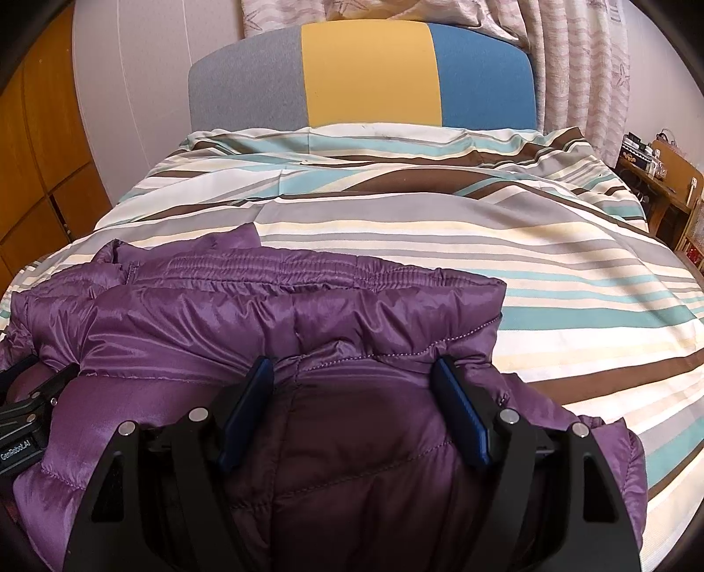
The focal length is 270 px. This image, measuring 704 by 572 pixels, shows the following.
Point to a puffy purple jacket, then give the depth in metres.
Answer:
(264, 317), 0.113 metres

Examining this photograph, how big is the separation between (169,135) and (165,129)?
3.8 cm

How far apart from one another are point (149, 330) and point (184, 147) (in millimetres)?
801

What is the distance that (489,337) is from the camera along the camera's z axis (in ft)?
0.387

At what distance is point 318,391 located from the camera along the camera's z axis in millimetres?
107

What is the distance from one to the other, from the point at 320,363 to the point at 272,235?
138 mm

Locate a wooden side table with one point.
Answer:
(666, 192)

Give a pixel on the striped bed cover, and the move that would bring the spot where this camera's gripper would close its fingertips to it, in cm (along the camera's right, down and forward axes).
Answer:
(484, 247), offset (10.2, -7.2, 6.3)

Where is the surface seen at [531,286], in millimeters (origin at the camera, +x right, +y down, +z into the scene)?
(127, -5, 162)

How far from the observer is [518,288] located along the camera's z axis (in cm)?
16.3

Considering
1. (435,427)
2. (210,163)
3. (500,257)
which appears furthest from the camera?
(210,163)

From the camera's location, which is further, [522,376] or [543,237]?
[543,237]

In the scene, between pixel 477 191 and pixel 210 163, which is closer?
pixel 477 191

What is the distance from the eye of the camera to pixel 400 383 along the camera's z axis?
0.351 feet

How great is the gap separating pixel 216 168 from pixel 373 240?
47.2 centimetres

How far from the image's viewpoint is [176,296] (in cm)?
11.1

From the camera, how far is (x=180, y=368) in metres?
0.106

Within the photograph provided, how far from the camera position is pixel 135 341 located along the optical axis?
0.102m

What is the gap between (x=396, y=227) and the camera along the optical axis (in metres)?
0.214

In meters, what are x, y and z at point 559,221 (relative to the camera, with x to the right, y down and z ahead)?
(0.179, -0.063, 0.178)
